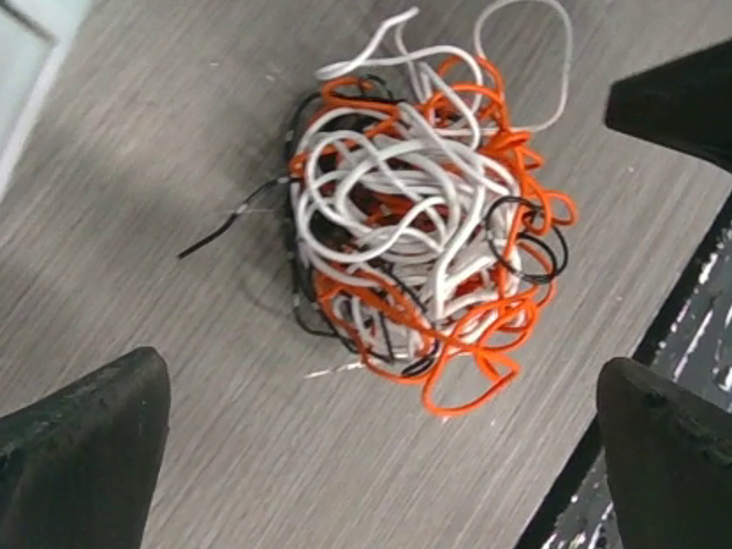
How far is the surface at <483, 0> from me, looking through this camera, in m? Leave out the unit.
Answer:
0.255
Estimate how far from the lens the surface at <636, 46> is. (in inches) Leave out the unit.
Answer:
11.5
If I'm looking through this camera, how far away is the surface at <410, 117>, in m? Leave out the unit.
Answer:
0.215
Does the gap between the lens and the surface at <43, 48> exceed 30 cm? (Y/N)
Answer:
N.
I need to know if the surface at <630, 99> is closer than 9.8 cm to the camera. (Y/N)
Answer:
N.
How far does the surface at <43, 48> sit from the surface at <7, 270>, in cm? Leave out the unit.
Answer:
6.4
